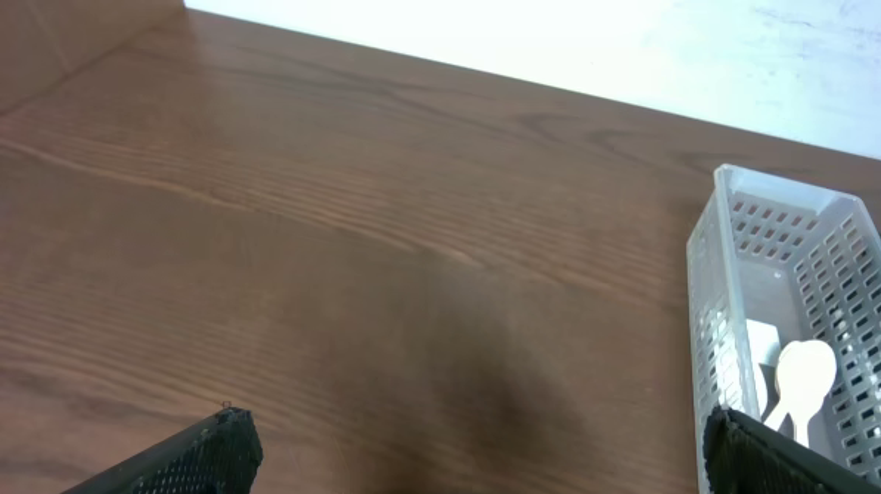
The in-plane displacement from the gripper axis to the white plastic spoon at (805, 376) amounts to 25.0cm right and 16.1cm down.
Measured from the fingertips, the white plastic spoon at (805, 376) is 36.8cm away.
